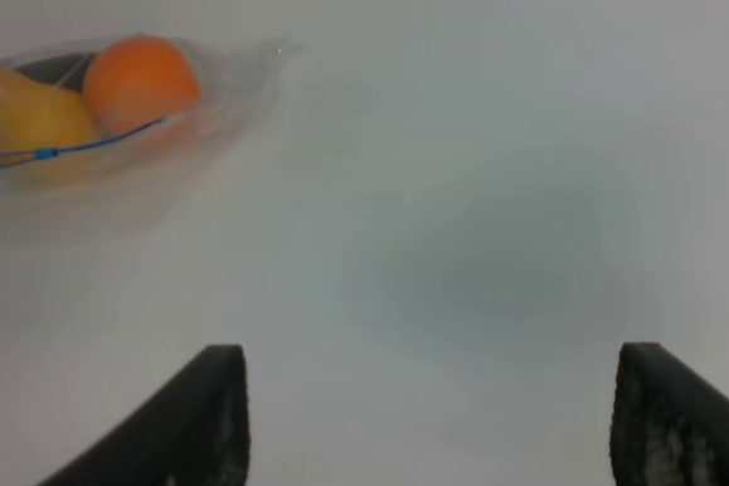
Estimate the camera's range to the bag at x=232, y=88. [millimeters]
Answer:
Roughly 516 millimeters.
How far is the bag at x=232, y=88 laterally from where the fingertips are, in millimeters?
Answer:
It's 117 millimeters to the left.
